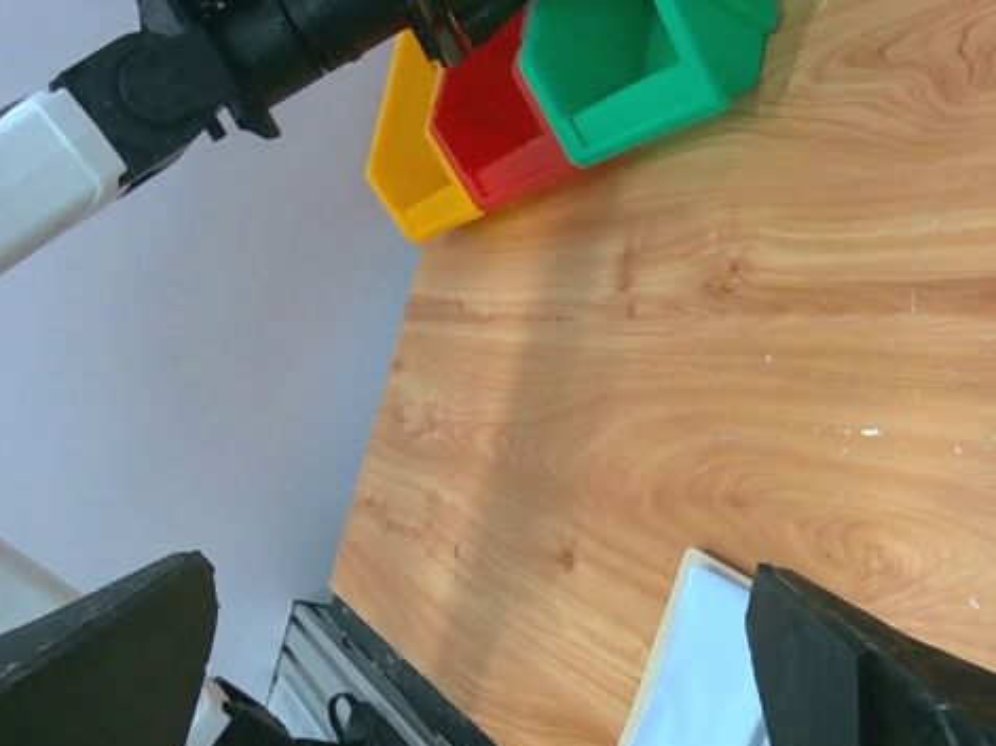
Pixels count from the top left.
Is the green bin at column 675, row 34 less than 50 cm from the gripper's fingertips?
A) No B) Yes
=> B
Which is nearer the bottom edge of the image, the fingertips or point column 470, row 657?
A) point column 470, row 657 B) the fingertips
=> A
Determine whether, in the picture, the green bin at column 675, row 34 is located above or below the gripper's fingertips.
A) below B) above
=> B
